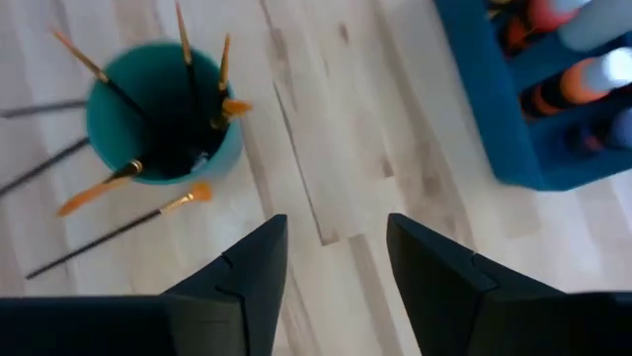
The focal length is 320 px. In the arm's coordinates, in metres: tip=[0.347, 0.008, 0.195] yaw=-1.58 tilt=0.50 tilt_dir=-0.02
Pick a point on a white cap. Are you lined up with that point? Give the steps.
White cap: pixel (608, 70)
Going straight down, the gripper lands at: (324, 224)
Gap right in the picture ≈ 0.206 m
Gap up in the picture ≈ 0.112 m
Picture right, in the arm's axes = (cos(yaw), sin(yaw)) = (cos(-1.58), sin(-1.58)) = (-0.009, -1.000)
Picture up, in the arm's axes = (-sin(yaw), cos(yaw)) = (1.000, -0.009)
Move = gap right × picture right + gap up × picture up = 0.206 × (-0.009, -1.000) + 0.112 × (1.000, -0.009) = (0.110, -0.207) m
Goal = tip + move = (0.347, 0.008) + (0.110, -0.207) = (0.457, -0.199) m
Length of the move = √(0.110² + (-0.207)²) = 0.234 m
Lined up (within 0.02 m)? 0.234 ≥ 0.02, so no
